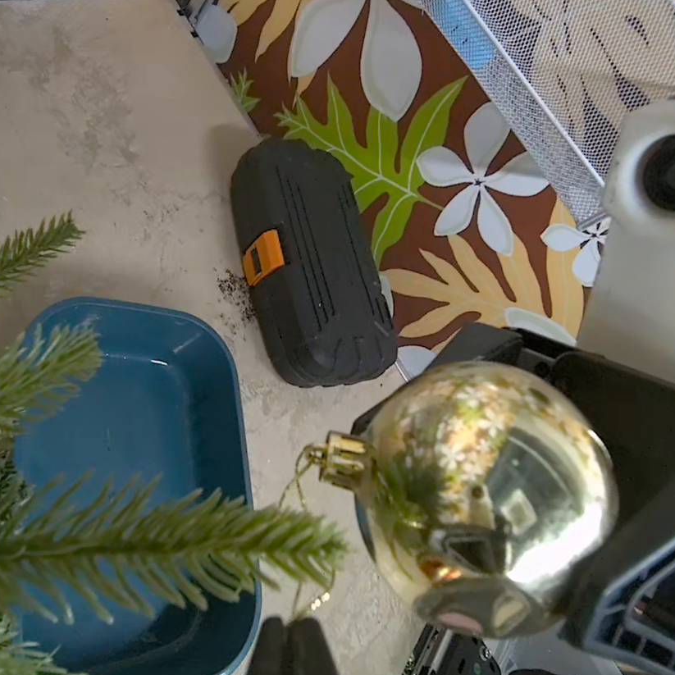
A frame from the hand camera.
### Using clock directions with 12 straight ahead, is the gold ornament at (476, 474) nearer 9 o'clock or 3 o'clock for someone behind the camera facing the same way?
3 o'clock

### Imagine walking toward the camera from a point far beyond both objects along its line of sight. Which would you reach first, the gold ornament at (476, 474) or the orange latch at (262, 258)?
the orange latch

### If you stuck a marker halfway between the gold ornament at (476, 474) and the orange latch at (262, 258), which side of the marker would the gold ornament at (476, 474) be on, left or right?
right

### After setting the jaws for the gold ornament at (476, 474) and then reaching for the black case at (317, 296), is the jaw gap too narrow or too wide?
too narrow

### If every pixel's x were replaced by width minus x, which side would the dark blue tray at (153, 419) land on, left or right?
right

